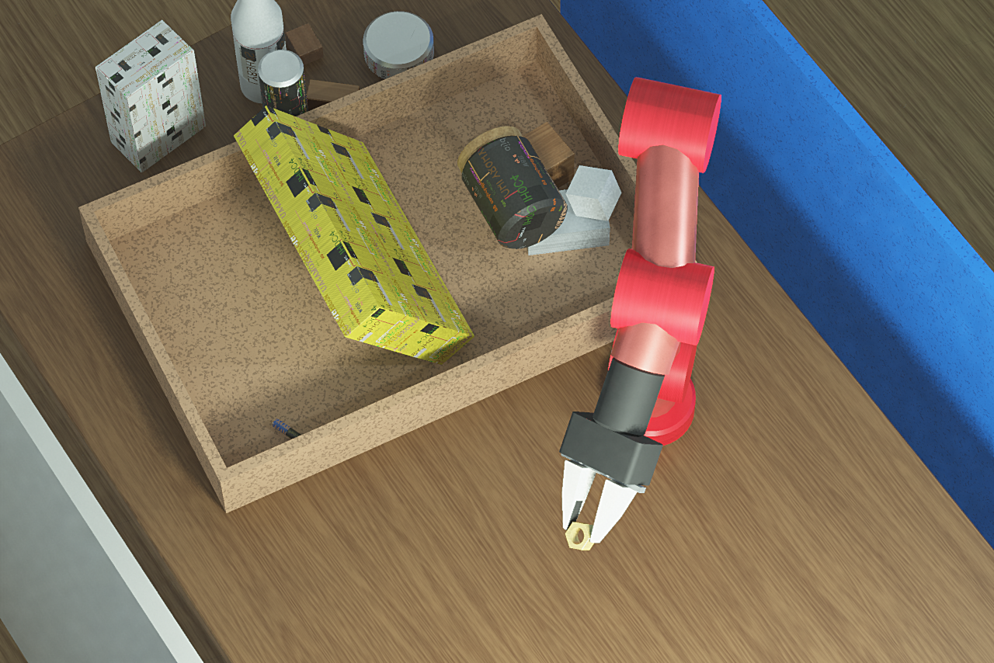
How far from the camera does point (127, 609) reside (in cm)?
306.9

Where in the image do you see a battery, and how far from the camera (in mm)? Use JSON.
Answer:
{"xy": [285, 429], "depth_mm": 3577}

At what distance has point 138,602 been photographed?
297.6cm

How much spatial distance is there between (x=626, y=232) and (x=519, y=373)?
0.24 m

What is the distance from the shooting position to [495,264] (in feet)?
12.12

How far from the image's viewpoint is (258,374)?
3.62 m

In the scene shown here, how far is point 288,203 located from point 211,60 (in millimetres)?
372

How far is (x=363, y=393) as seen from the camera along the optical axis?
361.1 cm

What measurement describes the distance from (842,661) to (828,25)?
1.54 metres

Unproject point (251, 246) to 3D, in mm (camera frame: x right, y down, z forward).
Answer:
(-287, -100, 3710)

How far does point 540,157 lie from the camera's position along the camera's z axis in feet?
12.15

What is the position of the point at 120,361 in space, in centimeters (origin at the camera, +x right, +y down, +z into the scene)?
(-43.2, 3.4, 363.8)

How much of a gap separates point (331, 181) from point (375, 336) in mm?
202

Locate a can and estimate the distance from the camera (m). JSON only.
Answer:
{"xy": [397, 43], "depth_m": 3.813}

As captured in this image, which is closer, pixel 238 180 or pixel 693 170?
pixel 693 170

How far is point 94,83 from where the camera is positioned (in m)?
4.70

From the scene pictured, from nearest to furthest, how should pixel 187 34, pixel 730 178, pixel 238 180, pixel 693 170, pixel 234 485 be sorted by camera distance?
1. pixel 693 170
2. pixel 234 485
3. pixel 238 180
4. pixel 730 178
5. pixel 187 34

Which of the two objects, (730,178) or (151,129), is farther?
(730,178)

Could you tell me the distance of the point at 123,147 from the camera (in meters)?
3.76
